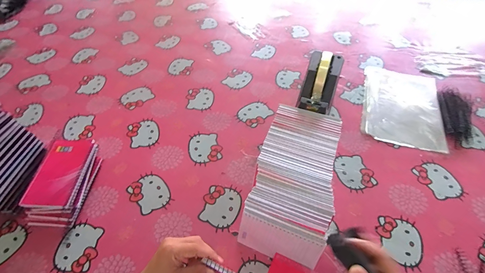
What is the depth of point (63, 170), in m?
0.464
